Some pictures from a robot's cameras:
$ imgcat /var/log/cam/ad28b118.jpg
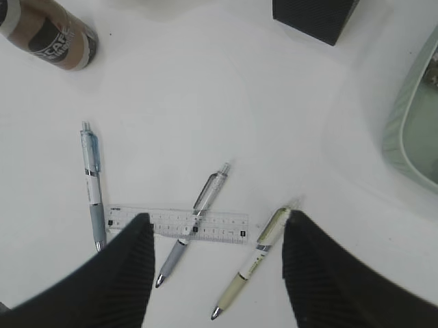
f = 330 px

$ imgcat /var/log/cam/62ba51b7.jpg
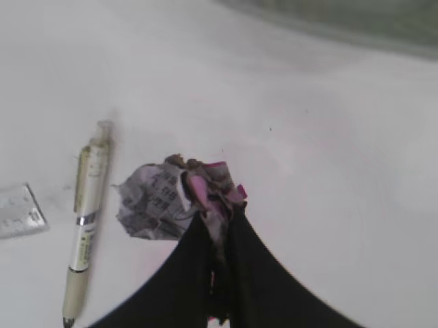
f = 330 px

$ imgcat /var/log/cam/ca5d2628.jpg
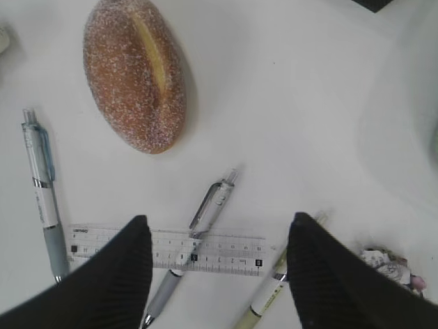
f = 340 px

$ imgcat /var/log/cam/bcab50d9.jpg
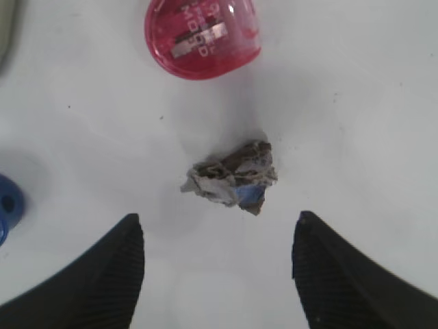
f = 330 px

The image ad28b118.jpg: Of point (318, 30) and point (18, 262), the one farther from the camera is point (18, 262).
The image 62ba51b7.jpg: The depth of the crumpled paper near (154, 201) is 12.9 centimetres.
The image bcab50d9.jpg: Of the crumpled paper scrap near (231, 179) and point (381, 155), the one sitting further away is point (381, 155).
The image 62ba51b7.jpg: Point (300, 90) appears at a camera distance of 18.1 centimetres.
